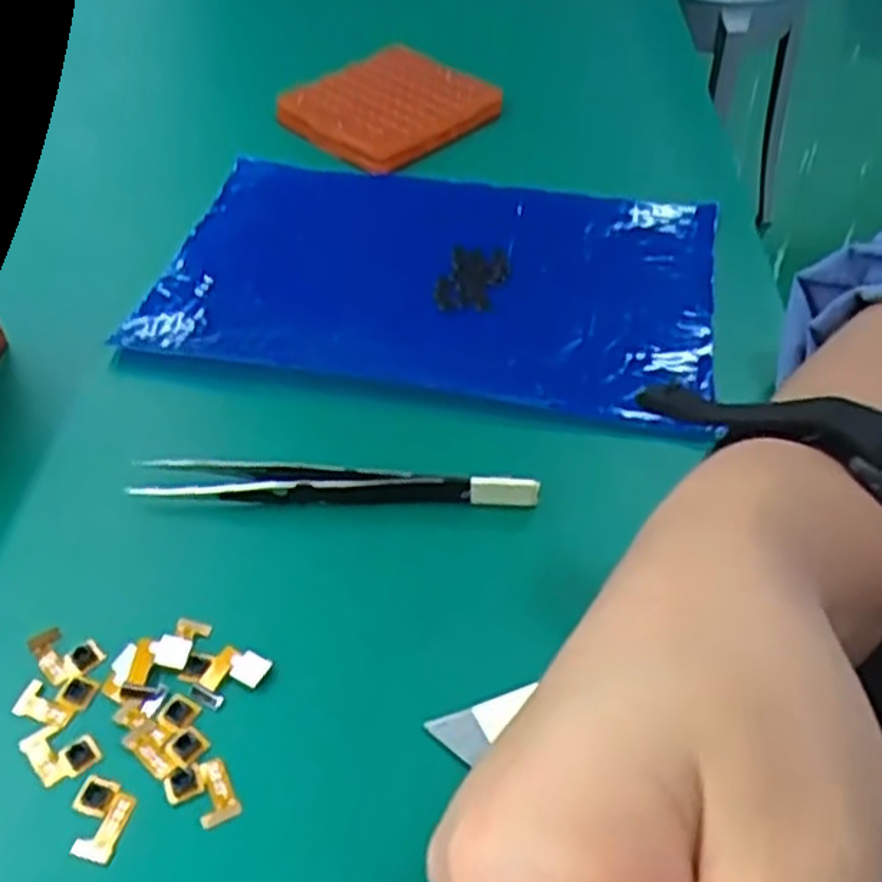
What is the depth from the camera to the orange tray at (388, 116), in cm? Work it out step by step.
Edges: (276, 115), (501, 92)
Physical size parallel to the image plane ≈ 11.7 cm
Apparent size = √((501 − 276)² + (115 − 92)²) = 226 px
Focal length ≈ 890 px
Depth = focal length × physical size / apparent size = 890 × 11.7 / 226 = 46.1 cm
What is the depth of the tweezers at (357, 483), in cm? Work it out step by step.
Edges: (128, 488), (536, 504)
Physical size parallel to the image plane ≈ 13.0 cm
Apparent size = √((536 − 128)² + (504 − 488)²) = 408 px
Depth = focal length × physical size / apparent size = 890 × 13.0 / 408 = 28.4 cm
